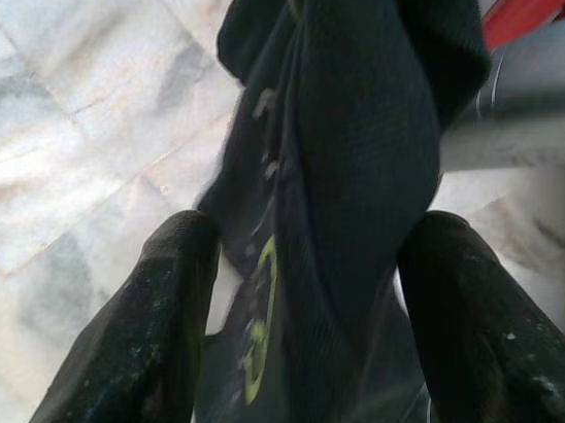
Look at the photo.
Q1. Which one is less deep in the scene, the point at (81, 36) or the point at (328, 42)?
A1. The point at (328, 42).

Q2. depth of the point at (404, 221)
In mm, please. Don't use digits.
A2. Eighty-two millimetres.

Q3. Please report the distance between the lens and the point at (129, 117). In mm, please. Don't use digits.
A3. Eight hundred thirty-six millimetres.

Q4. Give me the range from the camera to the point at (324, 393). In mm, please. Don't use digits.
A4. Seventy-six millimetres.

